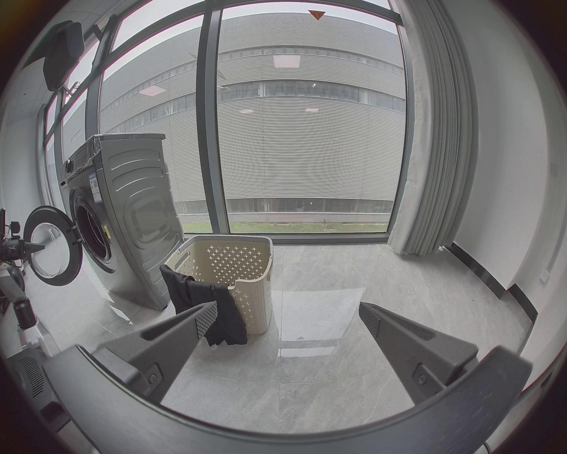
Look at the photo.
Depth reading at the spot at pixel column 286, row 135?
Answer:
952 millimetres
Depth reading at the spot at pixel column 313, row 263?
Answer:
1006 millimetres
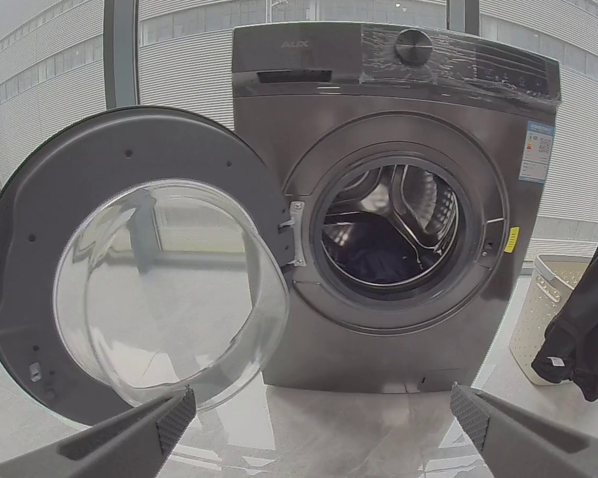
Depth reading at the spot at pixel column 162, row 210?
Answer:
301 millimetres
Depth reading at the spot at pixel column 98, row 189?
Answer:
246 millimetres
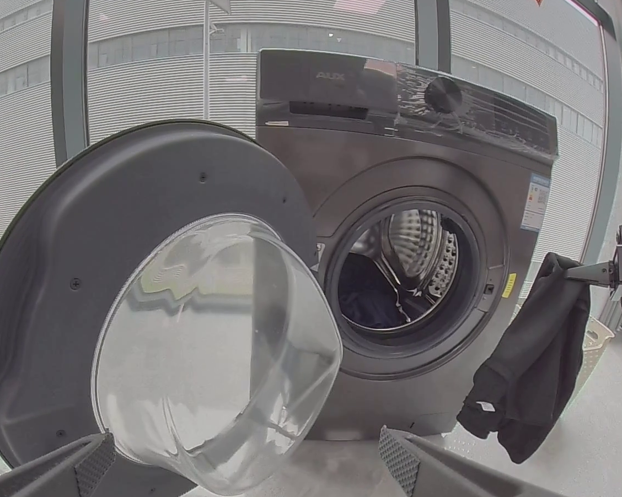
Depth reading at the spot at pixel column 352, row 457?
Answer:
625 millimetres
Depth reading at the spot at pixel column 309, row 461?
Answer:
594 millimetres
